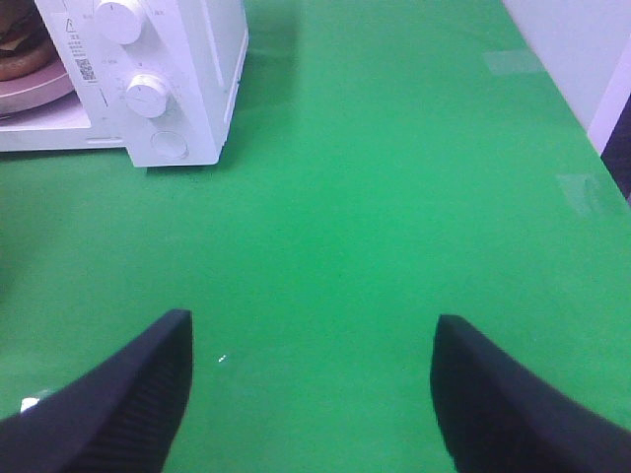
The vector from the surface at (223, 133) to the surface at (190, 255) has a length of 15.0 centimetres.
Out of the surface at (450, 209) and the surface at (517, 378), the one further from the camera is the surface at (450, 209).
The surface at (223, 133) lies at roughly 53.6 centimetres from the camera.
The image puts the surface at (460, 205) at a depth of 48.2 centimetres.
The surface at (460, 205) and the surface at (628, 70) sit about 25.9 centimetres from each other.
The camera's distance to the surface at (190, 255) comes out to 45.8 centimetres.
